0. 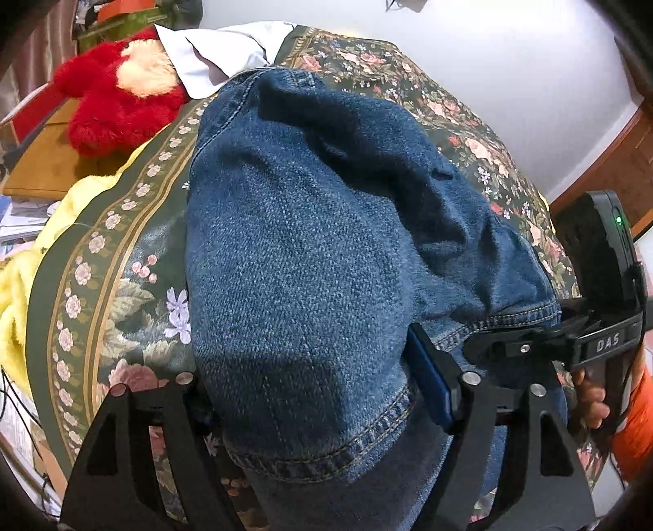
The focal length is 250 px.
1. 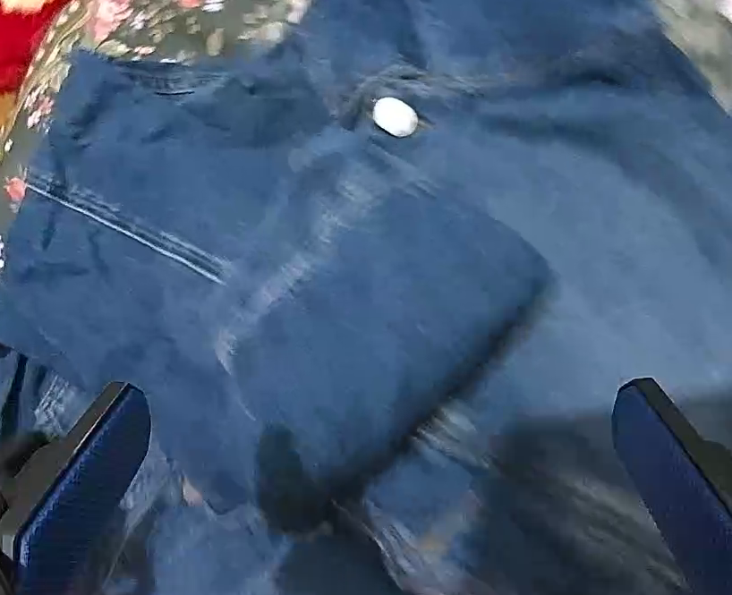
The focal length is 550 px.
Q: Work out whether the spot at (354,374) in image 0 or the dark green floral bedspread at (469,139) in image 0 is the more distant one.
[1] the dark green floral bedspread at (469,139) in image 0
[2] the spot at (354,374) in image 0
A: 1
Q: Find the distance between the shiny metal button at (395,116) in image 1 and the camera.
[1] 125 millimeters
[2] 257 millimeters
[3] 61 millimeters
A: 2
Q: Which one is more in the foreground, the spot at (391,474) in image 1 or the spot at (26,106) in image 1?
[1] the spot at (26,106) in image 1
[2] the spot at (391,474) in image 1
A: 2
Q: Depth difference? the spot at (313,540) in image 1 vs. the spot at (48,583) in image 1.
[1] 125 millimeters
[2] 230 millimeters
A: 1
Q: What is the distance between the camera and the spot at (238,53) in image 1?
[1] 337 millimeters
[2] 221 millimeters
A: 1
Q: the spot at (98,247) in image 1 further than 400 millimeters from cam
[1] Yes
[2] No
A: 2
